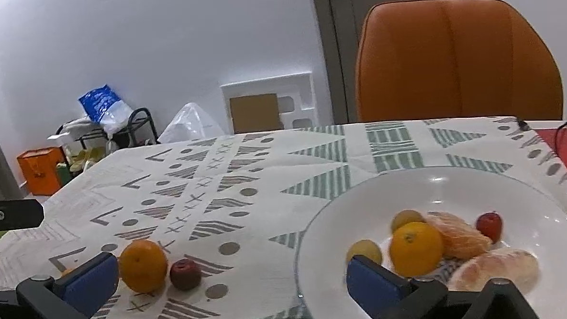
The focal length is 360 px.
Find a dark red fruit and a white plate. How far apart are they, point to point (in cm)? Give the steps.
Dark red fruit: pixel (184, 272), depth ≈ 27.0 cm
White plate: pixel (352, 225), depth ≈ 26.0 cm
Gap across the image ≈ 13.4 cm
Depth gap = 27.0 − 26.0 = 1.0 cm
Total distance = √(gap across the image² + depth gap²) = √(13.4² + 1.0²) = 13.4 cm
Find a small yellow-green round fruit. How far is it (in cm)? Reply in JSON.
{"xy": [405, 216], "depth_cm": 24.3}
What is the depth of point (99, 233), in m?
0.374
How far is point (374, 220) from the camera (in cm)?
26.4
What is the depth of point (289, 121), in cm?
173.9
